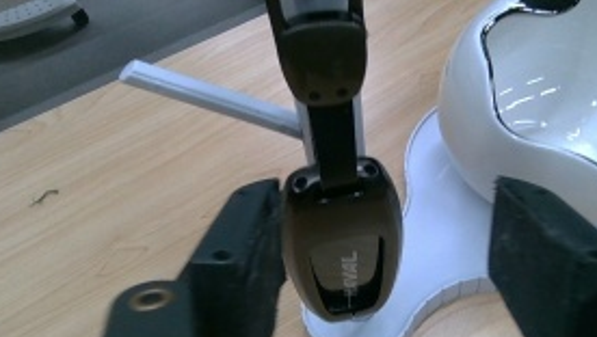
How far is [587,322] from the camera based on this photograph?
0.067 m

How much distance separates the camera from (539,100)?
0.282 metres

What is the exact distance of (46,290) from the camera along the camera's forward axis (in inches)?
11.27

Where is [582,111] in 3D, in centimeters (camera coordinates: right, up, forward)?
(17.5, 3.5, 27.5)

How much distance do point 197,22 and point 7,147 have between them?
150.8cm

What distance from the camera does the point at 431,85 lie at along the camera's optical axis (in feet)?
1.211

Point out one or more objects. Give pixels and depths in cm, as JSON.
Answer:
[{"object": "white stand", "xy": [444, 193], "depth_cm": 27.4}]

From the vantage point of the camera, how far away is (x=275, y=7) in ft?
0.358

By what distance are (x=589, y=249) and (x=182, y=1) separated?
203.2cm

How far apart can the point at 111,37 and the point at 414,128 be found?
1719 mm

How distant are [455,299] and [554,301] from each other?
0.596 ft

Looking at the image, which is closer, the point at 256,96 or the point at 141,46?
the point at 256,96

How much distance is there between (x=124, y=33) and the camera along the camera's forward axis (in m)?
1.799

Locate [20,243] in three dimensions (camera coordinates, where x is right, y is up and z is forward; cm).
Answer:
(-17.8, -4.8, 31.5)

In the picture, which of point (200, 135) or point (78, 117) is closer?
point (200, 135)

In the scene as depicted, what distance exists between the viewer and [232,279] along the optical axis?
0.071 meters

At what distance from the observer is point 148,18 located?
6.085ft

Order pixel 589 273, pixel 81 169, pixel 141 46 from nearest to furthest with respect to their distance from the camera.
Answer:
pixel 589 273 → pixel 81 169 → pixel 141 46
